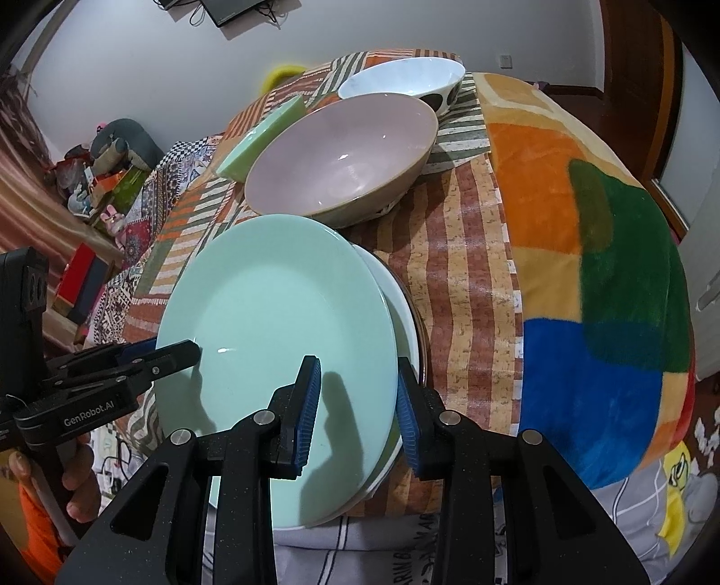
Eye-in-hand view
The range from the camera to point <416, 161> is 6 in.
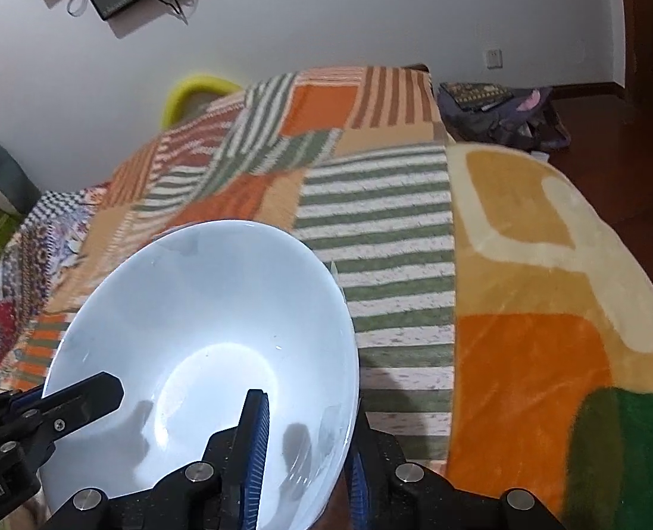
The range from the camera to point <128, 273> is 6 in.
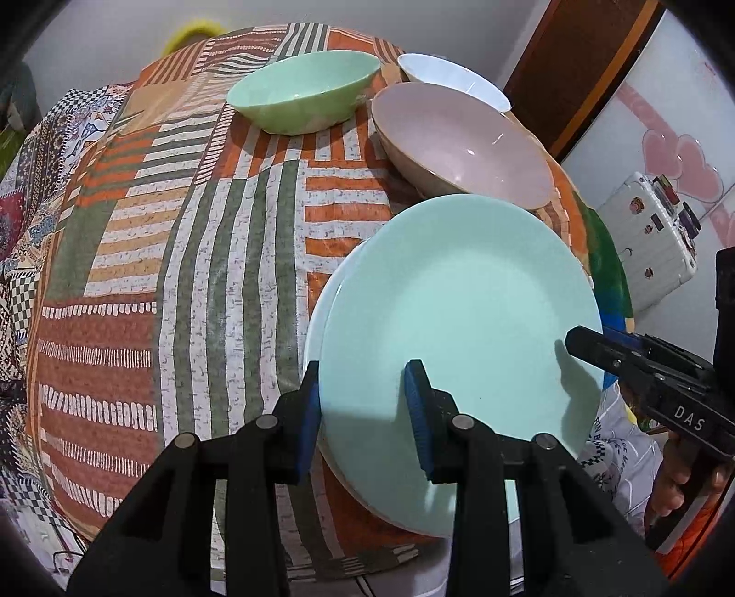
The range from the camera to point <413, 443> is 4 in.
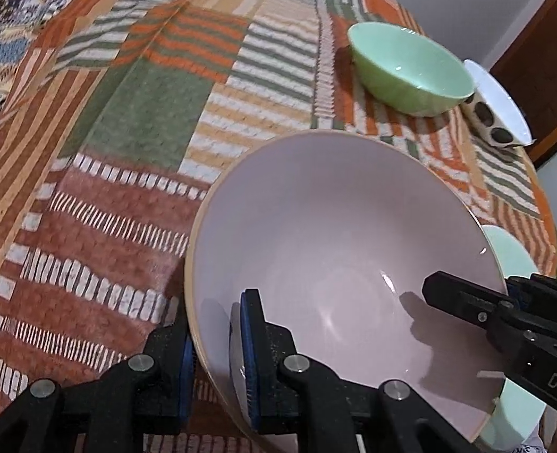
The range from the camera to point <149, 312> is 6 in.
